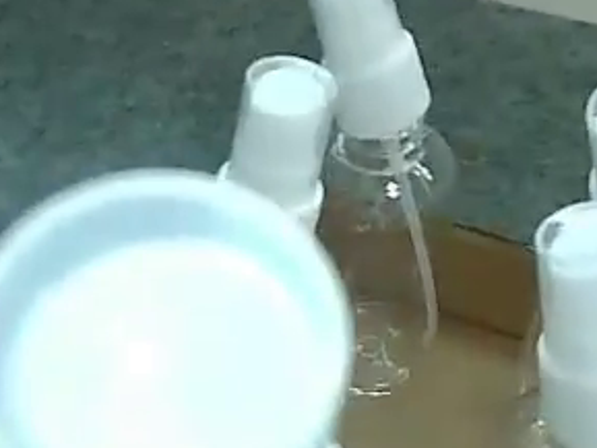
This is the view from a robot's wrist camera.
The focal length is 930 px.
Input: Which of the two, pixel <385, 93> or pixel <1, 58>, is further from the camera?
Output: Pixel <1, 58>
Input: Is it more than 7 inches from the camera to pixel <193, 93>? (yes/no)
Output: Yes
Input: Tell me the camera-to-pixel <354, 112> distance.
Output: 8.5 inches
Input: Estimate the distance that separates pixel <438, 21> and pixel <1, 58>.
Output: 7.7 inches
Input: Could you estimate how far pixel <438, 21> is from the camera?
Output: 16.7 inches
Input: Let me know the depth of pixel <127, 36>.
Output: 16.9 inches
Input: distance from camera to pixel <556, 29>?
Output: 16.3 inches
